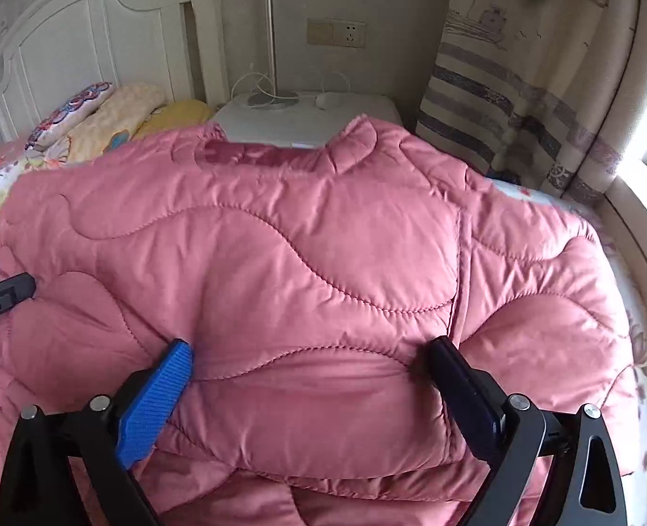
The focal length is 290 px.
the spot at [418, 31] camera distance: 0.600 m.
distance from the spot at [418, 31] to the spot at [418, 482]: 0.925 m.
d_depth(the spot at [478, 88], the spot at [483, 430]): 0.378 m.
measured depth of the spot at [426, 345]: 0.103 m.
farther target (the spot at [192, 339], the spot at [264, 108]): The spot at [264, 108].
